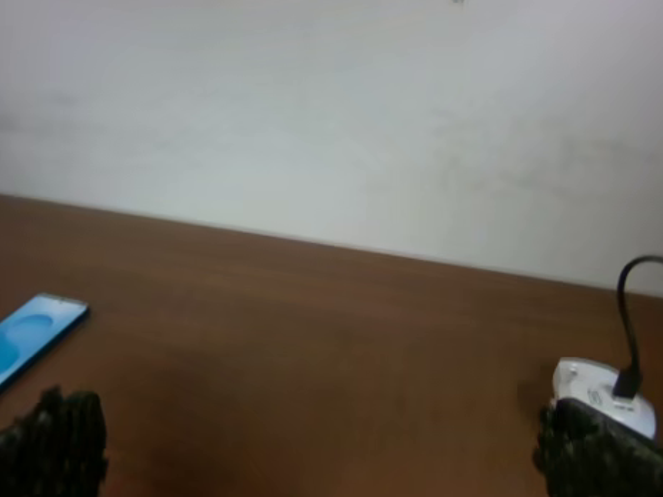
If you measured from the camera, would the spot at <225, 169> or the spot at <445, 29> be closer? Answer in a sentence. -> Comparing the spot at <225, 169> and the spot at <445, 29>, the smaller distance from the camera belongs to the spot at <445, 29>.
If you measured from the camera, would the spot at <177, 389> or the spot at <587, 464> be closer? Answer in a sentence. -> Comparing the spot at <177, 389> and the spot at <587, 464>, the smaller distance from the camera belongs to the spot at <587, 464>.
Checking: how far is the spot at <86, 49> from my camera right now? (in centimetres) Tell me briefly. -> The spot at <86, 49> sits 62.0 centimeters from the camera.
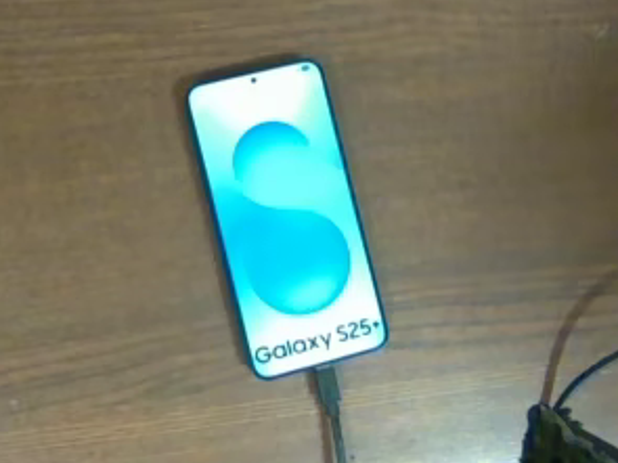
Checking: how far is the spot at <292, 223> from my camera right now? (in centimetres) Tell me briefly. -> The spot at <292, 223> sits 36.0 centimeters from the camera.
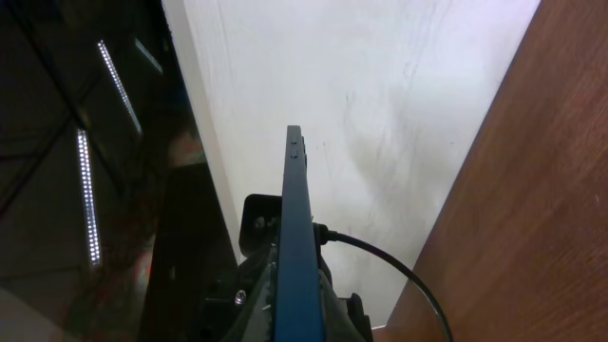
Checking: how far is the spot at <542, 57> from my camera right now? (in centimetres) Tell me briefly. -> The spot at <542, 57> sits 33.3 centimeters from the camera.
